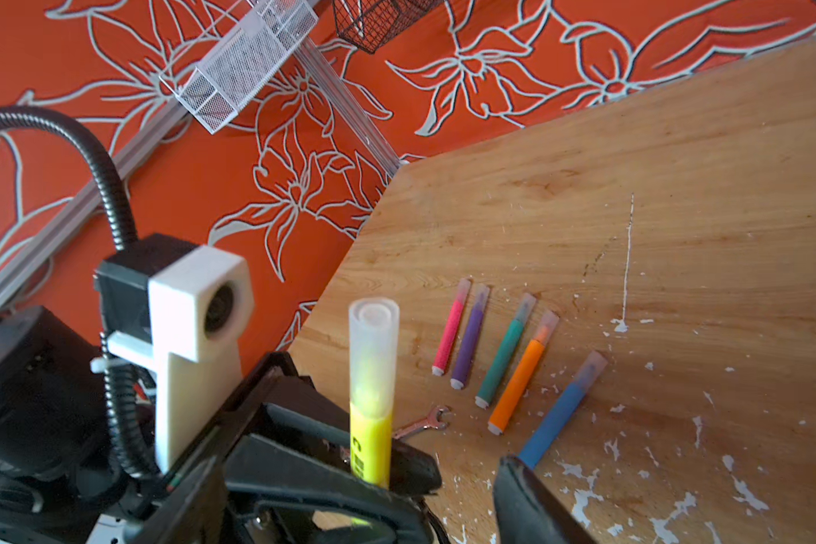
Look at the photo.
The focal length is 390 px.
Exercise: find the lateral displacement from the fingertips to the yellow pen near 374,315. Use a full sentence.
The horizontal offset in the image from the tool tip to the yellow pen near 374,315 is 0.006 m to the right.
In the hand cam, gripper up or down to aim squarely at the yellow pen near 374,315? Use a full sentence.
Pointing the TCP at the yellow pen near 374,315 means moving it in the image up.
Estimate the left/right move needed to align the gripper with the blue pen near 596,362. Use a full sentence.
To be in line with the blue pen near 596,362, the fingertips should slide 0.219 m to the right.
How far must the end effector move forward until its tips are level with the yellow pen near 374,315? Use a full sentence.
Counting only the direction the gripper points, the yellow pen near 374,315 is ahead of the jaw tips by 0.033 m.
From this vantage point, how far off is the blue pen near 596,362? Use a full sentence.
In camera coordinates, the blue pen near 596,362 has a depth of 0.352 m.
